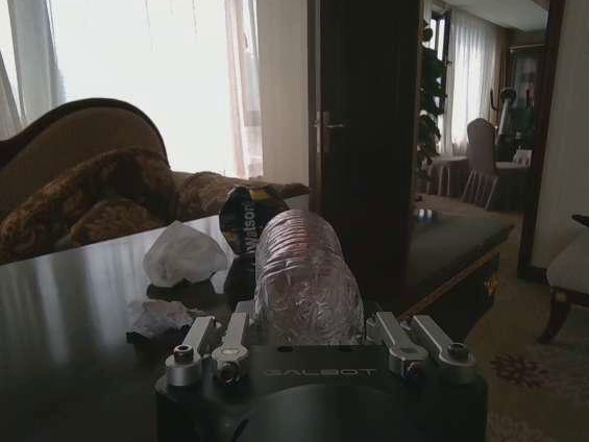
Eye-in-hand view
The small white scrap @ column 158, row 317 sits 14.7in from the camera.
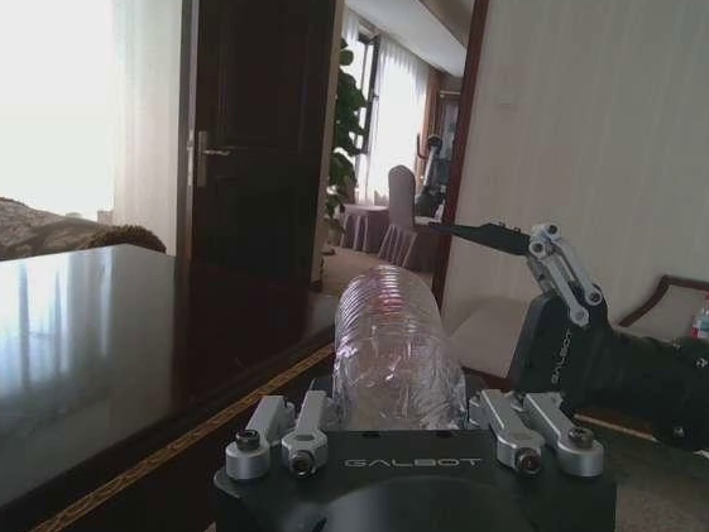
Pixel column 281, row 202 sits 100.7in from the camera.
